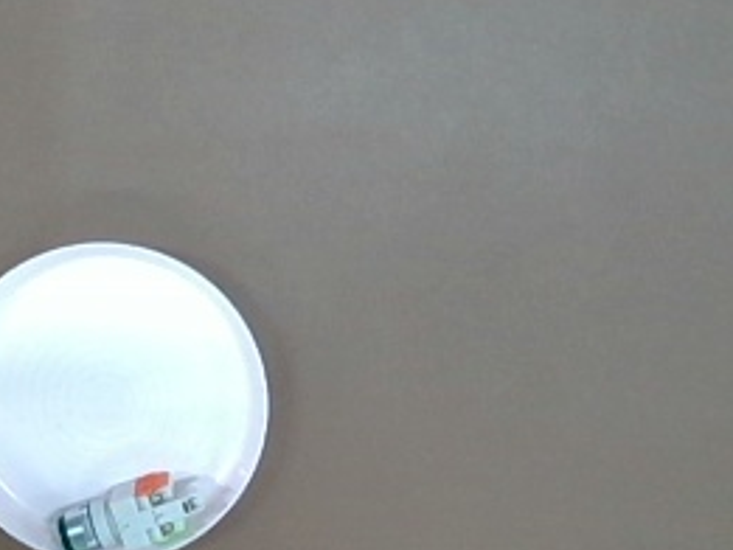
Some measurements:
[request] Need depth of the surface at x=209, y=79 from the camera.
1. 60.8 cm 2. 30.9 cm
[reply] 1.
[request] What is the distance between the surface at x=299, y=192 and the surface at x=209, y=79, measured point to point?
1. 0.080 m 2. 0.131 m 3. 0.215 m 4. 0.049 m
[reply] 1.
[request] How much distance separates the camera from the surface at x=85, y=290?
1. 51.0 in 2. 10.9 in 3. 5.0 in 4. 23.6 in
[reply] 4.
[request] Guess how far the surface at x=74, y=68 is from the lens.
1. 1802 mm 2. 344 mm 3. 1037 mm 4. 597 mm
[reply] 4.
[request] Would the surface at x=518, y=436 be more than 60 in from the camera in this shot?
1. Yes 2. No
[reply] 2.
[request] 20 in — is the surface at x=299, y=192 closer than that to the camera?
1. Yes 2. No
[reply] 2.
